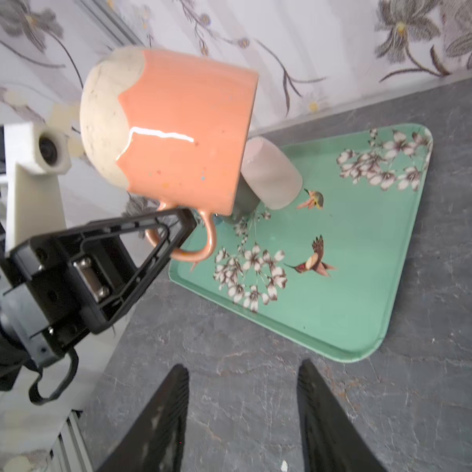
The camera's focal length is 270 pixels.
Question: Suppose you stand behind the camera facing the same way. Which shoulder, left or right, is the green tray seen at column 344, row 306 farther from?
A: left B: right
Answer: A

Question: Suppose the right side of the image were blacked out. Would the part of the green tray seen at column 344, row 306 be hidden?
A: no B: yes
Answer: B

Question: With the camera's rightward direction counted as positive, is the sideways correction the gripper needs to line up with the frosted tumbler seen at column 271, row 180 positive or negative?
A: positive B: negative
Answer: A

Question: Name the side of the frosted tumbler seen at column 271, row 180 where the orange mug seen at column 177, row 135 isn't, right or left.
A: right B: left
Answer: A

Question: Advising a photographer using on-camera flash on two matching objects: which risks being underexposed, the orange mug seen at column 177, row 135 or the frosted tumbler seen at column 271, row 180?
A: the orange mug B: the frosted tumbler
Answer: B

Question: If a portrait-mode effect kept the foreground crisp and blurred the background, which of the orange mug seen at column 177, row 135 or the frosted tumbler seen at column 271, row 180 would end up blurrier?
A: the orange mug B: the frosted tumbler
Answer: B

